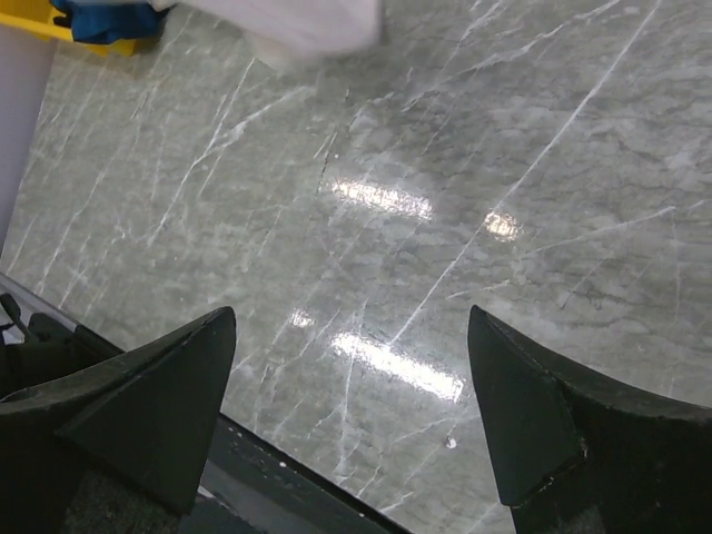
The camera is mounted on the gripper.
Input: Is pixel (527,425) further away from the camera than pixel (481,197)?
A) Yes B) No
Output: B) No
Input: Find the distance between pixel (276,254) and the camera.
A) 39.5 cm B) 15.3 cm C) 24.6 cm
Output: A) 39.5 cm
Input: What's the 3D distance pixel (249,121) to pixel (376,480)?
A) 34.0 cm B) 17.2 cm C) 8.7 cm
Output: A) 34.0 cm
Input: How much farther into the scene does pixel (376,480) lie than pixel (544,350)?
A) 102.3 cm B) 22.7 cm C) 48.2 cm
Output: B) 22.7 cm
Input: Tell me how far into the scene pixel (520,124) sits, measured from the camera.
A) 44.2 cm B) 30.8 cm
Output: B) 30.8 cm
Input: At what distance from the camera does pixel (249,121) appear?
A) 42.6 cm B) 28.3 cm
Output: A) 42.6 cm
Input: Say how far pixel (544,350) is from pixel (276,254).
A) 58.7 cm B) 31.7 cm
Output: B) 31.7 cm
